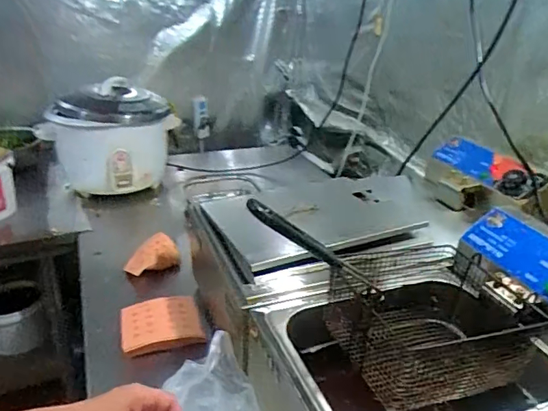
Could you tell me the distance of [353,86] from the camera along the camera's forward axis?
1.720 metres

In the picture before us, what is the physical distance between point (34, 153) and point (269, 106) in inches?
39.64

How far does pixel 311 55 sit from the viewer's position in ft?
7.001

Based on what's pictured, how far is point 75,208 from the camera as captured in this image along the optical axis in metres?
1.456

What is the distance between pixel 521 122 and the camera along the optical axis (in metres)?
1.073

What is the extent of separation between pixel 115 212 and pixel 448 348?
104.3 cm

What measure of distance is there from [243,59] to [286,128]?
354 mm

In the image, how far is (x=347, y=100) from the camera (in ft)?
5.862

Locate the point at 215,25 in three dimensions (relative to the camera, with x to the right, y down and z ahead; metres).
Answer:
(-0.250, -0.766, 2.041)

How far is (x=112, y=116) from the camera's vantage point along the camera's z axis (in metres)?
1.296

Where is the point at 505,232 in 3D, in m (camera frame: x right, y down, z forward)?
(0.346, 0.040, 0.716)

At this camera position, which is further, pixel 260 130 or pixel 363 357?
pixel 260 130

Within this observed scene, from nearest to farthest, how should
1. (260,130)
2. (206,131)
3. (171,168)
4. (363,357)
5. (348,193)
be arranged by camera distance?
1. (363,357)
2. (348,193)
3. (171,168)
4. (206,131)
5. (260,130)

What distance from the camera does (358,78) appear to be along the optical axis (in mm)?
1655

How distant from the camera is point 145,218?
1444 millimetres

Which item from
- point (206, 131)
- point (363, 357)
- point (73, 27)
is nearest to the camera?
point (363, 357)

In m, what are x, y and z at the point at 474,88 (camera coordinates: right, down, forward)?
(0.457, -0.265, 1.091)

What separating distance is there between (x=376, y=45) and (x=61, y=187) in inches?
41.36

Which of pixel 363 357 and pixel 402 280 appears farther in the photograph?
pixel 402 280

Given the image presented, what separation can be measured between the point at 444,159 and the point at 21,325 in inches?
53.09

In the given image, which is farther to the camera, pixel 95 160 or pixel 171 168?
pixel 171 168

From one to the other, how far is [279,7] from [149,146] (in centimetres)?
103.6

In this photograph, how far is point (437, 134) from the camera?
1199 mm
